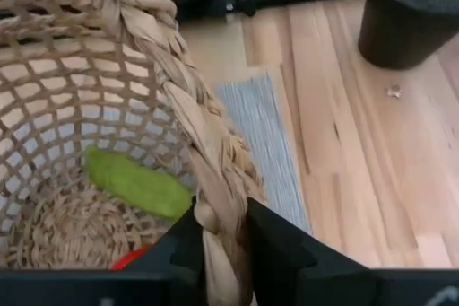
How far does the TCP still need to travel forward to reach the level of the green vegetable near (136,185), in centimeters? 14.4 cm
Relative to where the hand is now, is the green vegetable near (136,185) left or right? left
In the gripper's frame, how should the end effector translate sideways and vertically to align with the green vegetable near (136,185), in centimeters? left: 7.0 cm, down: 6.2 cm
